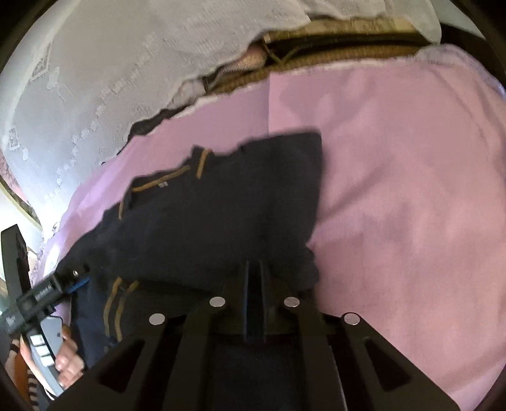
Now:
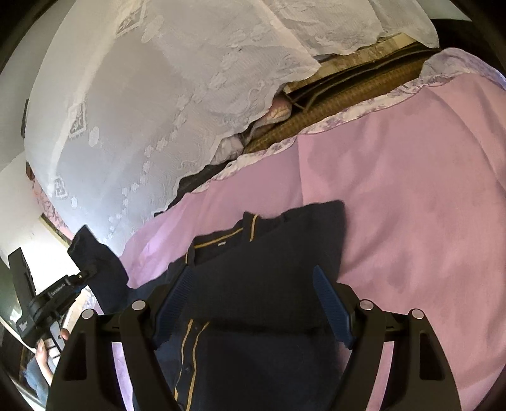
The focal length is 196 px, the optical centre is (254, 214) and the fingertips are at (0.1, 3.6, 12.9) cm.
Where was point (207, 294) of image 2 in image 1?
[138, 244]
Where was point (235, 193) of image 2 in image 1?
[188, 131]
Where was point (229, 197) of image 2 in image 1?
[180, 136]
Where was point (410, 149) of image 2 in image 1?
[402, 103]
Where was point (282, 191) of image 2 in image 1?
[244, 127]
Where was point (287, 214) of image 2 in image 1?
[245, 146]
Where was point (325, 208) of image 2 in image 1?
[297, 139]
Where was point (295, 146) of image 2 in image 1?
[265, 84]
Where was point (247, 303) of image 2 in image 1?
[184, 255]
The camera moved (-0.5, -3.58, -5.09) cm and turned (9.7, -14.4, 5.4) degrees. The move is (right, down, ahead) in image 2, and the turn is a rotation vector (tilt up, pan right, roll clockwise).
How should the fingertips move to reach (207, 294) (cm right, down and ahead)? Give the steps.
In image 1: (138, 244)
Lens distortion: too large to triangulate
Depth ≈ 24.6 cm
Right of the camera ≈ -6.4 cm
Down from the camera ≈ 11.0 cm
Offset = (right, down, depth) - fingertips = (-6.4, 11.0, 24.6) - (0.1, 3.6, 12.9) = (-6.5, 7.4, 11.7) cm
If I closed now, would that point be between the fingertips? no
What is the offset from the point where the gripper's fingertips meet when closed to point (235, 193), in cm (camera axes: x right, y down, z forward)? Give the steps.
In image 1: (188, 131)
Lens distortion: too large to triangulate
Depth ≈ 36.9 cm
Right of the camera = (x - centre x) · depth / focal length = (235 - 254) · 36.9 / 196 = -3.6 cm
Down from the camera = (y - centre y) · depth / focal length = (193 - 214) · 36.9 / 196 = -4.0 cm
Offset = (right, down, depth) - fingertips = (-3.6, -4.0, 36.9) - (0.1, 3.6, 12.9) = (-3.7, -7.6, 24.0) cm
If I closed now, would that point be between the fingertips? no
